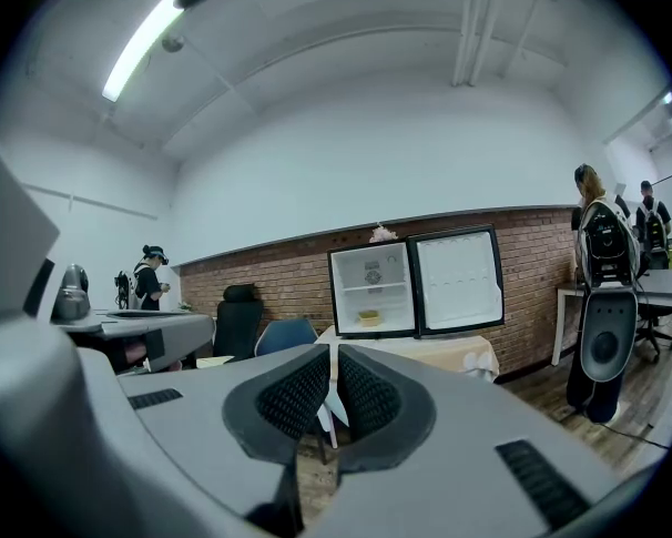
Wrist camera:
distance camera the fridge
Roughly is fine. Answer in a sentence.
The fridge has a depth from the camera of 1048 mm.
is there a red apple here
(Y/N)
N.
